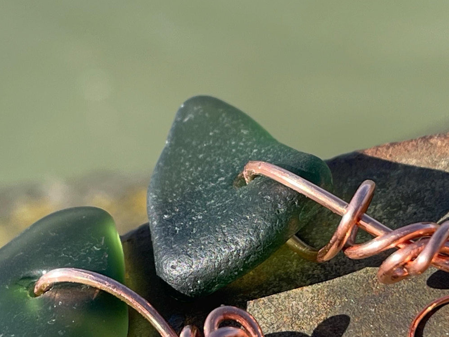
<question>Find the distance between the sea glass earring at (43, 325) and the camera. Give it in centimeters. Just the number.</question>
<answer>6.0</answer>
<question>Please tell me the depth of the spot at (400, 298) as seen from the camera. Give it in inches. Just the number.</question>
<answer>2.5</answer>
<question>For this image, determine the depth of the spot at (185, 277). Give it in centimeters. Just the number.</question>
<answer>6.3</answer>
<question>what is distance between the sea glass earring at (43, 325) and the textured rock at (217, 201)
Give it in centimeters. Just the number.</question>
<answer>1.5</answer>
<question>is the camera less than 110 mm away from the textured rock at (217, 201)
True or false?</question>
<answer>true</answer>
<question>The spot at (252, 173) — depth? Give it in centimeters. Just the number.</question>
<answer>6.6</answer>
